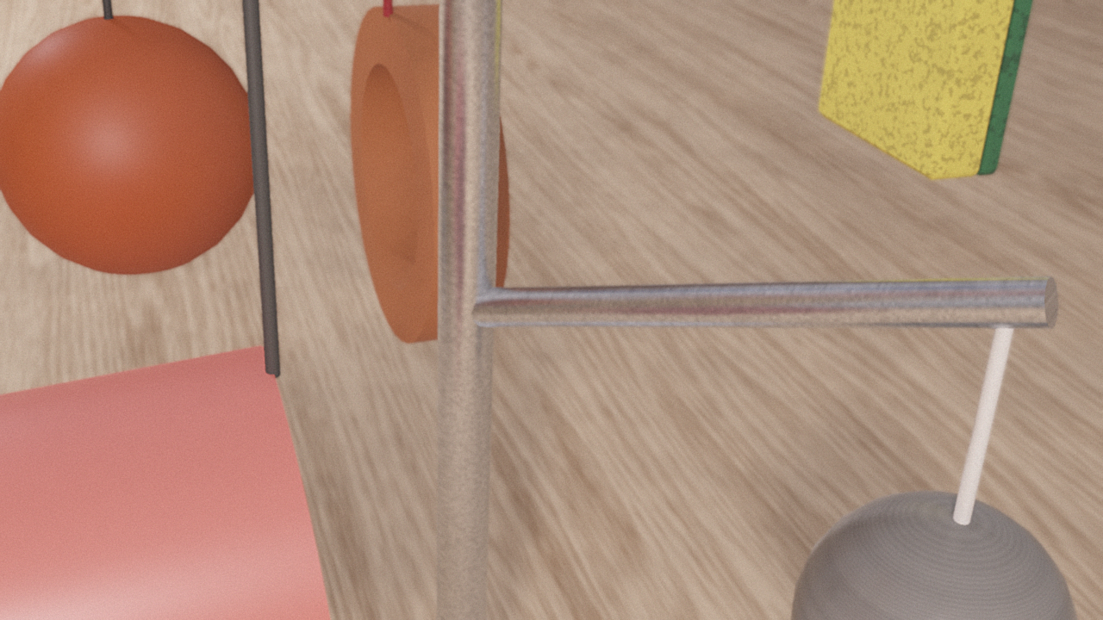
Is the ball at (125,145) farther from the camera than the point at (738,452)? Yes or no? No
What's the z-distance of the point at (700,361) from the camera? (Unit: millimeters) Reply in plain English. It's roughly 773 mm from the lens.
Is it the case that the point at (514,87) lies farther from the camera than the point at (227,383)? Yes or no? Yes
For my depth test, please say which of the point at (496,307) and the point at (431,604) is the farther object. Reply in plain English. I think the point at (431,604).
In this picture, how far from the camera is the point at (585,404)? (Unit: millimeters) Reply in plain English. Looks like 719 mm.
